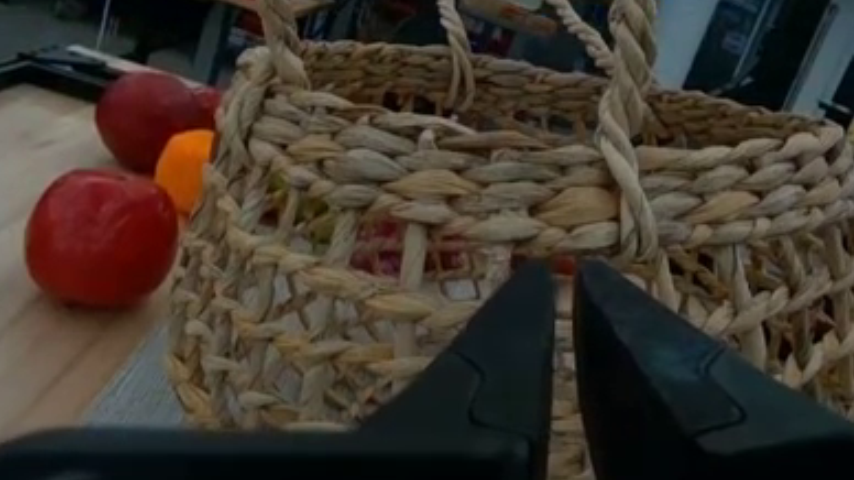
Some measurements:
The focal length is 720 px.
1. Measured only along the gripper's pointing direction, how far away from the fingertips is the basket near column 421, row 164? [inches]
2.9in
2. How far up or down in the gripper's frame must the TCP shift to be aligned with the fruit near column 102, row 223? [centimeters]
9.9cm down
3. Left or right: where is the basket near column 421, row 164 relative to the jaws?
left
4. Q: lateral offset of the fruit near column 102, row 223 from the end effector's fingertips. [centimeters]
22.9cm left
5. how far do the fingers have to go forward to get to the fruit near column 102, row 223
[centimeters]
25.1cm
